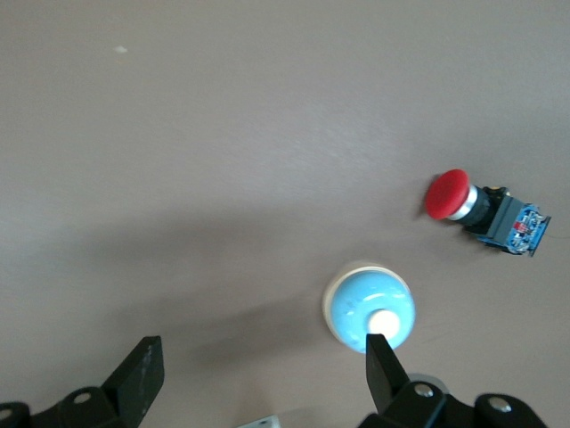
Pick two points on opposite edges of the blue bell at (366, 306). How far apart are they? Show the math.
Actual span ≈ 6.4 cm
Edge pixels: (330, 282), (408, 334)
Span in pixels = √((408 - 330)² + (334 - 282)²) = 94 px
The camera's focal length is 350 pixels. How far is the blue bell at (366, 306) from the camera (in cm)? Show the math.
Distance from the camera = focal length × actual span / span in pixels = 350 × 6.4 / 94 = 23.8 cm
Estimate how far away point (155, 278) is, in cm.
25.0
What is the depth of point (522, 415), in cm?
9.1
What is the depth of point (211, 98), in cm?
24.5
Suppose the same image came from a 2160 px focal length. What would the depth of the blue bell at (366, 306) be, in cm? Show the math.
Distance from the camera = focal length × actual span / span in pixels = 2160 × 6.4 / 94 = 147.1 cm
